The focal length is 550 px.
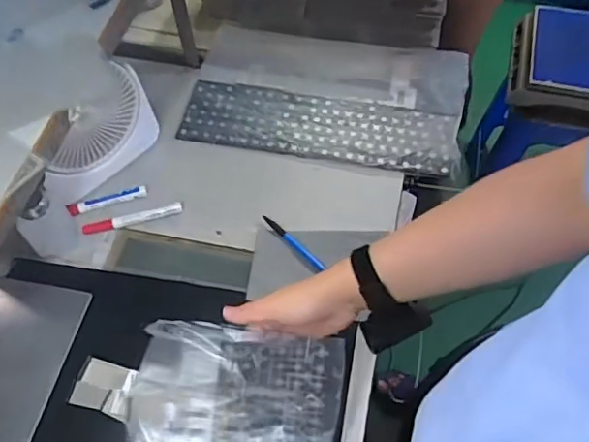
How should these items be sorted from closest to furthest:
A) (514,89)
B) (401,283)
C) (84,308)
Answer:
(401,283)
(84,308)
(514,89)

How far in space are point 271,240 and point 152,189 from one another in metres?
0.204

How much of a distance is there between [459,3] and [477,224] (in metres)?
1.120

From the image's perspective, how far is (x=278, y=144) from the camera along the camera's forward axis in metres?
0.877

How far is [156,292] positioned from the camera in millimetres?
744

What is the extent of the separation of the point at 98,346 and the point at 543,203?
1.782 ft

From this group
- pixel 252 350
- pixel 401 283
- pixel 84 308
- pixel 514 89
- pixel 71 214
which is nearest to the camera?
pixel 401 283

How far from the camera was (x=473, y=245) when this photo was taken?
0.499 meters

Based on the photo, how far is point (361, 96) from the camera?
0.929 meters

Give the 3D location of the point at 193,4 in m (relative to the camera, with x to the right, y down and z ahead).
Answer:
(-0.198, -0.423, 1.071)

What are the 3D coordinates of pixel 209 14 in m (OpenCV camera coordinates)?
(-0.167, -0.406, 1.079)

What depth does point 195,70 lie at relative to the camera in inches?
38.55

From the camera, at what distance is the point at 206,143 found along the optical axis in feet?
2.900

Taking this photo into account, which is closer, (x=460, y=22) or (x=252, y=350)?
(x=252, y=350)

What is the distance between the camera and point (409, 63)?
3.146 ft

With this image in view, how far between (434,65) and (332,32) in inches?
7.84

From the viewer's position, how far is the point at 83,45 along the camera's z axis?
673 millimetres

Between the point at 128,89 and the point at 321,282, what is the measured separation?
414mm

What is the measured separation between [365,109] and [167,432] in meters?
0.583

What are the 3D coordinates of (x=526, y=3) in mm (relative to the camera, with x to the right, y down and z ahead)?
(1046, -980, 2474)

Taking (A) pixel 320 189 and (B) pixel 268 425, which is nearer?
(B) pixel 268 425

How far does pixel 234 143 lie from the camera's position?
0.880 meters

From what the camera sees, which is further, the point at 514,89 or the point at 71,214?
the point at 514,89
